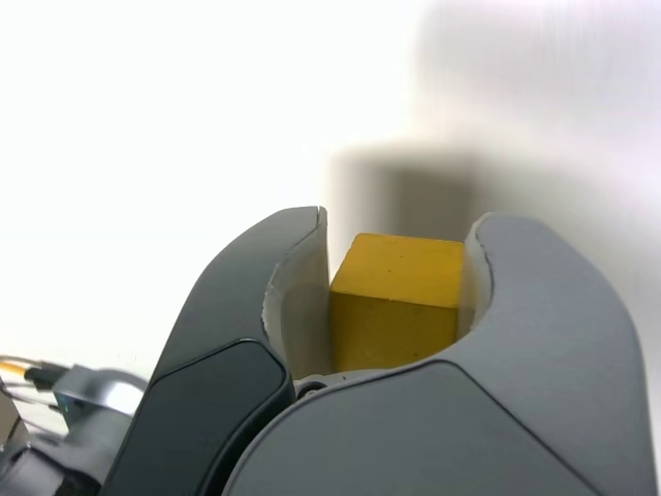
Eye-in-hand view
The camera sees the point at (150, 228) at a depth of 27.3 cm.
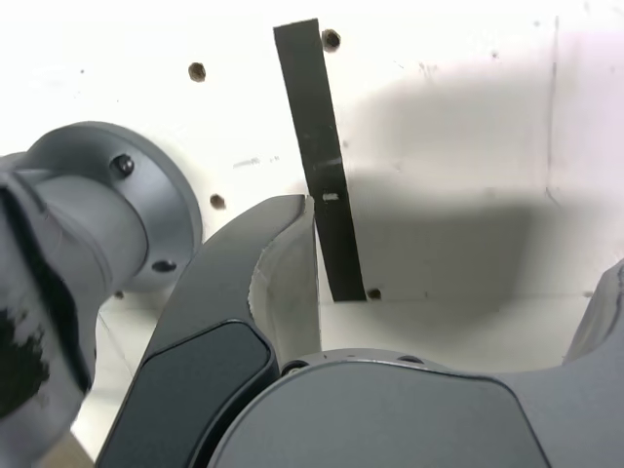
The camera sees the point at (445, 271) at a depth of 20.6 cm.
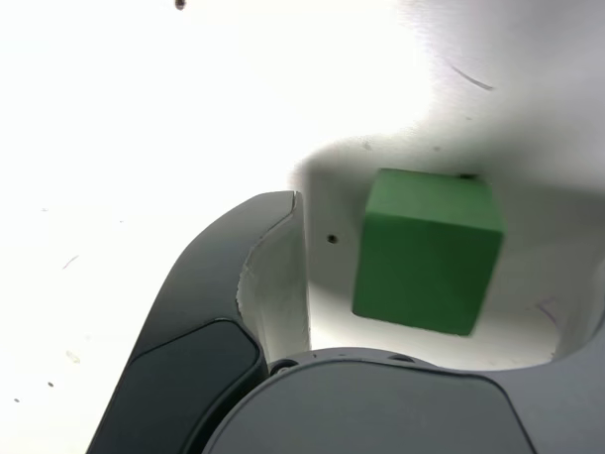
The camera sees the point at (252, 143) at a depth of 15.6 cm.
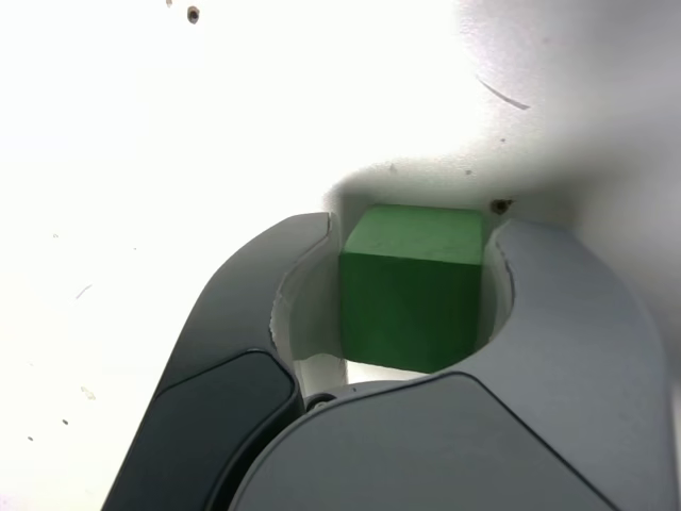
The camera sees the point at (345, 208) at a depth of 15.4 cm.
